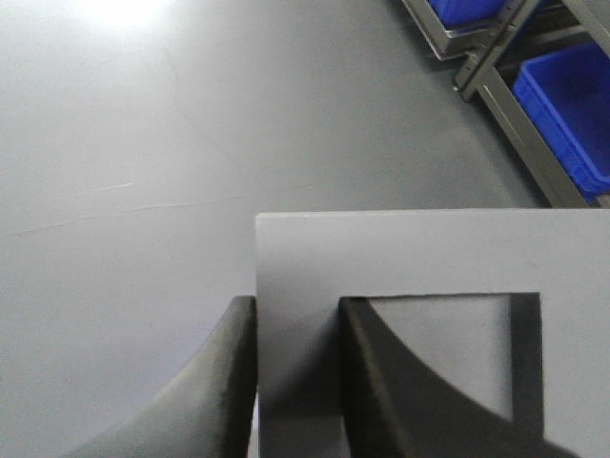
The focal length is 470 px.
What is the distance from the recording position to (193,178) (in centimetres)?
130.9

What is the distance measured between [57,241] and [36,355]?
0.888ft

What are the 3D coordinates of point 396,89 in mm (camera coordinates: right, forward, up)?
(349, 1594, 398)

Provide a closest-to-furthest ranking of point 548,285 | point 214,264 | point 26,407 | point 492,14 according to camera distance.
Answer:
point 548,285 → point 26,407 → point 214,264 → point 492,14

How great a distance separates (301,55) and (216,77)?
1.004 ft

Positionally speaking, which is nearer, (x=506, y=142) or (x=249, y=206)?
(x=249, y=206)

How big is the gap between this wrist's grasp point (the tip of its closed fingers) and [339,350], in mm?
13

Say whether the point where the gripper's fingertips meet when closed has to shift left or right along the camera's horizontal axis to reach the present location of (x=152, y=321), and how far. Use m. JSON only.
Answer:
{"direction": "left", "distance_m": 0.331}

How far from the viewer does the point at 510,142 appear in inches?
61.27

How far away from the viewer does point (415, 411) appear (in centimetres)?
7.0

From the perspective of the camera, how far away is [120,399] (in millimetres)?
1026

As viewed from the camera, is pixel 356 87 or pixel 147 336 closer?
pixel 147 336

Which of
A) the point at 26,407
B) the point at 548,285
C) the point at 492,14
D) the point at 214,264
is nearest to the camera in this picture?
the point at 548,285

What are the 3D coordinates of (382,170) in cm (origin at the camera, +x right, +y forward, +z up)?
(27.0, 142.7, 11.2)

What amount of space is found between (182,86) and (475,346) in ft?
4.75

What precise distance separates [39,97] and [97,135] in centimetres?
20.8

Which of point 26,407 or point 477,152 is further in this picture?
point 477,152

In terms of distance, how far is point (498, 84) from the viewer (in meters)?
1.47

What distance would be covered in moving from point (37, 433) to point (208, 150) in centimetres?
79.2

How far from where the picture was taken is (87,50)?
1.46 m

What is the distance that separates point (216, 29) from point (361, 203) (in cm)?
78.0

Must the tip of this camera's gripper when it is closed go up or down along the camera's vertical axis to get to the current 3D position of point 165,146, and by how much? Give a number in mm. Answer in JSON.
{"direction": "up", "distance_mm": 203}

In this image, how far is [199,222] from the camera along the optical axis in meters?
1.25

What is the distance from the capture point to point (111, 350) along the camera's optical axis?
1.07 meters

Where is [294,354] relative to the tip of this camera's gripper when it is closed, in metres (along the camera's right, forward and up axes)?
(0.000, -0.007, -0.006)

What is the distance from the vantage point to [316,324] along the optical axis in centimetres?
11.5

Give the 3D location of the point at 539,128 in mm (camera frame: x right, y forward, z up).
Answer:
(713, 1372, 228)
